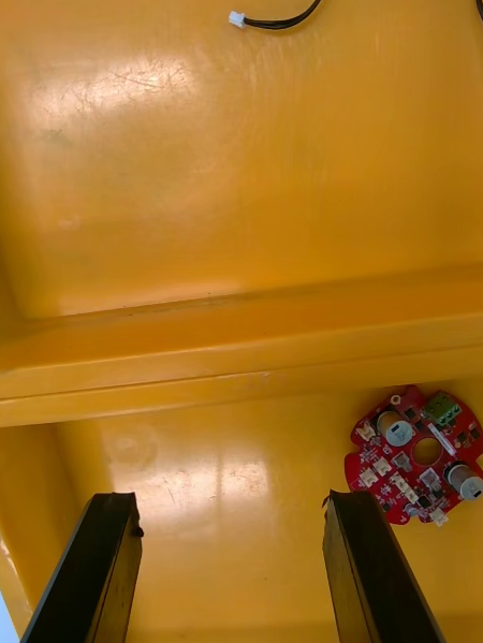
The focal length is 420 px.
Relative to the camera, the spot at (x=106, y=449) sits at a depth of 0.286 m.
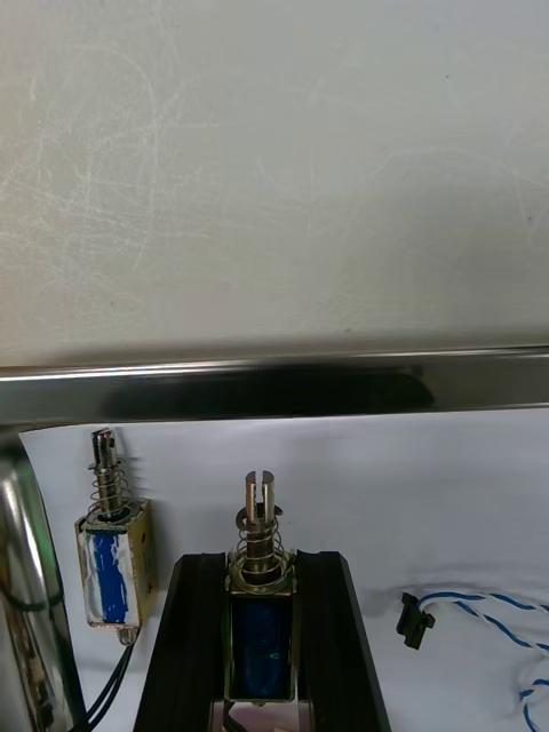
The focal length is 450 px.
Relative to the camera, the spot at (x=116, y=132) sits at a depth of 0.100 m.
